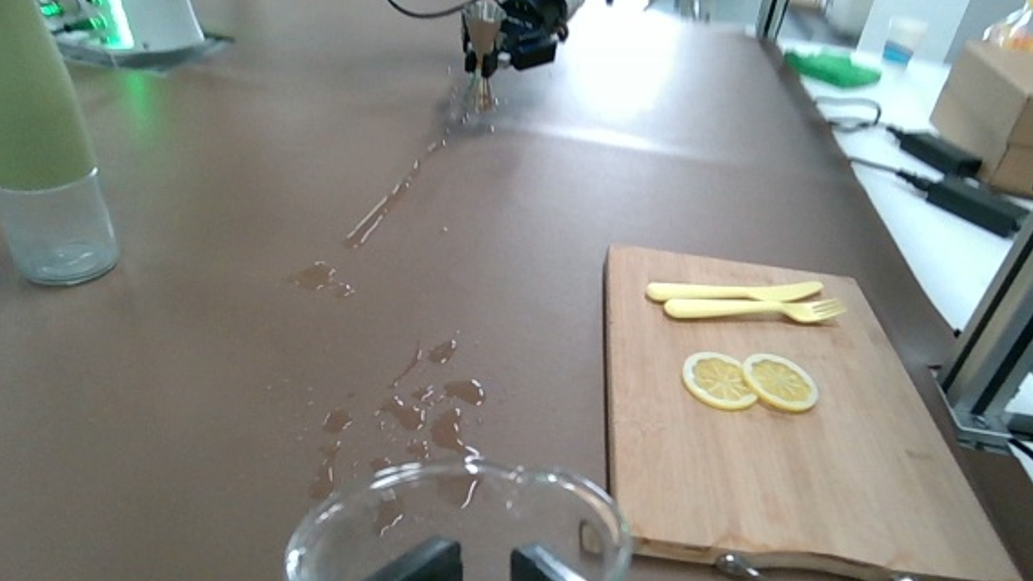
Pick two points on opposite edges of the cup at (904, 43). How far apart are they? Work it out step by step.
Real size: about 8.8 cm
Endpoints: (900, 64), (909, 18)
Apparent size = sqrt((909 - 900)^2 + (64 - 18)^2) = 47 px
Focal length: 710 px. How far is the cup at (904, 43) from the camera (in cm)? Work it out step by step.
Distance from the camera = focal length * real size / apparent size = 710 * 8.8 / 47 = 132.9 cm
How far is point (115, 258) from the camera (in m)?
0.57
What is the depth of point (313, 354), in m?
0.52
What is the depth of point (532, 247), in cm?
67.4
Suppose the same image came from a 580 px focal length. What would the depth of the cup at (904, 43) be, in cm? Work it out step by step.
Distance from the camera = focal length * real size / apparent size = 580 * 8.8 / 47 = 108.6 cm
